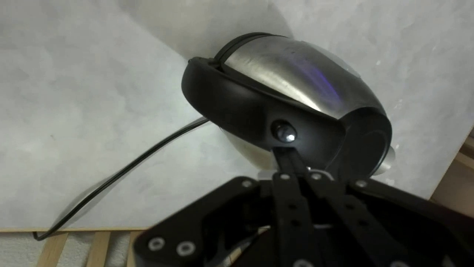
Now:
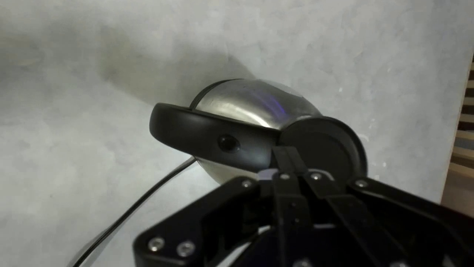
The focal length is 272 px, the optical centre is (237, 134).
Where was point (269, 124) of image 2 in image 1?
[322, 109]
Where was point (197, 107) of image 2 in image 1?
[228, 62]
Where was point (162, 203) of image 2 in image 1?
[170, 158]
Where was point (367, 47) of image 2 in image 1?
[420, 18]
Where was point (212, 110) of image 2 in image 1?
[249, 73]
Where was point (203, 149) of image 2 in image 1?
[251, 132]
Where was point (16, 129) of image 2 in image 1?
[12, 56]
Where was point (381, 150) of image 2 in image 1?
[399, 132]
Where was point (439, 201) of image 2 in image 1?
[434, 187]
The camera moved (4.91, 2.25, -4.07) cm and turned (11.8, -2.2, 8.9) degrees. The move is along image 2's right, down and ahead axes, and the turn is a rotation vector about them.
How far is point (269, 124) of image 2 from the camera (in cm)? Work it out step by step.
Match in image 1: (322, 109)
Lens distortion: small
Corrected for the turn = (322, 109) rotated by (-11.8, 2.2, -8.9) degrees = (333, 151)
Parallax in x = 333 - 269 = 64 px
Pixels from centre = 333 - 237 = 96 px
Depth = (focal length * move right - pixels from centre * move ahead) / parallax = (272 * 4.91 - 96 * (-4.07)) / 64 = (1335.52 - (-390.72)) / 64 = 1726.24 / 64 = 27.0 cm
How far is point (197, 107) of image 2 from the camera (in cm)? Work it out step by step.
Match in image 1: (228, 62)
Lens distortion: small
Corrected for the turn = (228, 62) rotated by (-11.8, 2.2, -8.9) degrees = (232, 121)
Parallax in x = 232 - 197 = 35 px
Pixels from centre = 232 - 237 = -5 px
Depth = (focal length * move right - pixels from centre * move ahead) / parallax = (272 * 4.91 - (-5) * (-4.07)) / 35 = (1335.52 - 20.35) / 35 = 1315.17 / 35 = 37.6 cm
